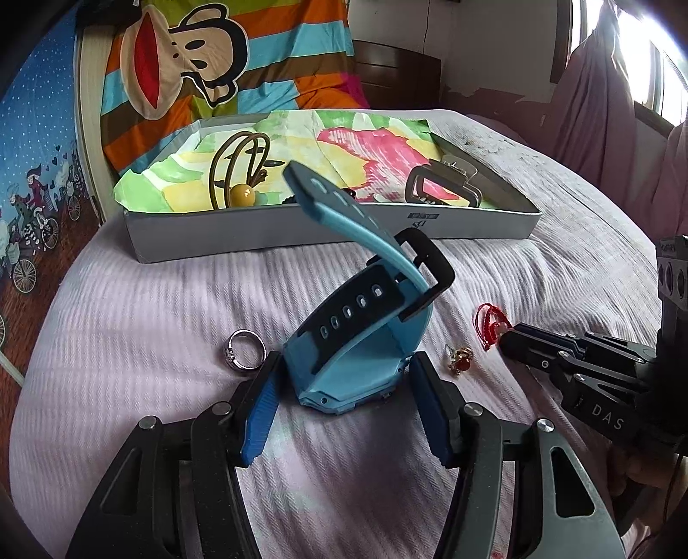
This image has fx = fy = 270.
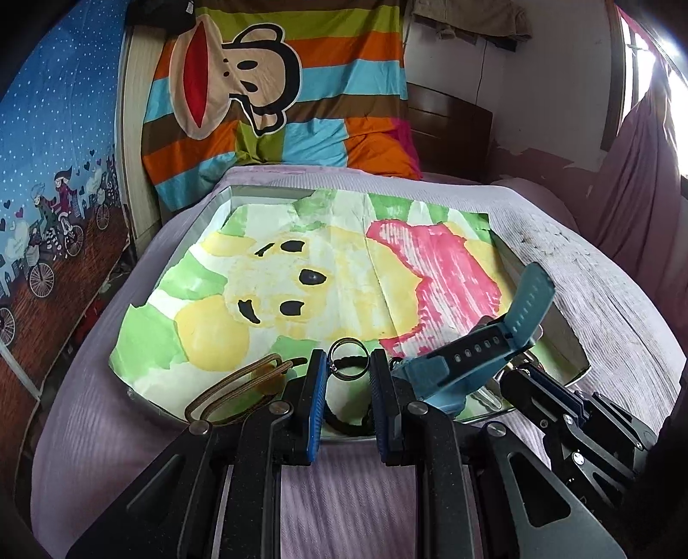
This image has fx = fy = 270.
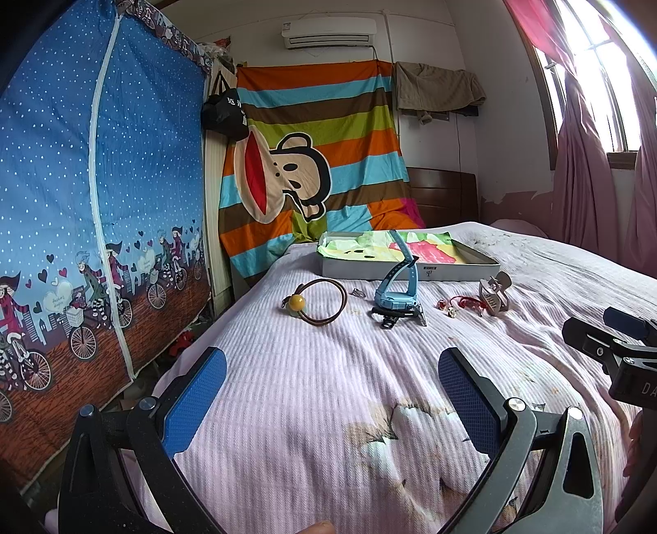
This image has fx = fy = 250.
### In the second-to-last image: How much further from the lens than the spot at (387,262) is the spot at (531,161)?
Relative to the spot at (387,262), the spot at (531,161) is further back by 811 millimetres.

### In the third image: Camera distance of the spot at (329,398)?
The camera sees the spot at (329,398) at a depth of 158 millimetres.

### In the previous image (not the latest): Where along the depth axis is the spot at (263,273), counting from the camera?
In camera coordinates, the spot at (263,273) has a depth of 210 millimetres.

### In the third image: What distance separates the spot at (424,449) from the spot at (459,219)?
The spot at (459,219) lies at a distance from the spot at (424,449) of about 2015 millimetres.

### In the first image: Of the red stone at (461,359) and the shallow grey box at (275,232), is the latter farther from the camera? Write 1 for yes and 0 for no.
1

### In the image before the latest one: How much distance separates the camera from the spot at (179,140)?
Relative to the camera, the spot at (179,140) sits at a depth of 806 millimetres.

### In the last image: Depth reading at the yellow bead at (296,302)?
The estimated depth of the yellow bead at (296,302) from the camera is 269 millimetres.

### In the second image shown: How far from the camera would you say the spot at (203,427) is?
The camera sees the spot at (203,427) at a depth of 64 millimetres.

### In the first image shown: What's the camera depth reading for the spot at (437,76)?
The camera's distance to the spot at (437,76) comes out to 1238 millimetres.

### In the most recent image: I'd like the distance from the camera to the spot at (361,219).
The camera depth at the spot at (361,219) is 1503 millimetres.

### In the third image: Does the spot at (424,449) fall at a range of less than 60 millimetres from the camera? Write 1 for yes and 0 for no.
0

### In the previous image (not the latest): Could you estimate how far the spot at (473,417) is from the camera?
The spot at (473,417) lies at roughly 146 millimetres from the camera.

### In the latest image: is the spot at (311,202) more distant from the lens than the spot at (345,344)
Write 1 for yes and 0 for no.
1

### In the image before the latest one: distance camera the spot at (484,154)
From the lens, the spot at (484,154) is about 1395 millimetres away.

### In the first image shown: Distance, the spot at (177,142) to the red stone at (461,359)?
The straight-line distance between the spot at (177,142) and the red stone at (461,359) is 305 millimetres.

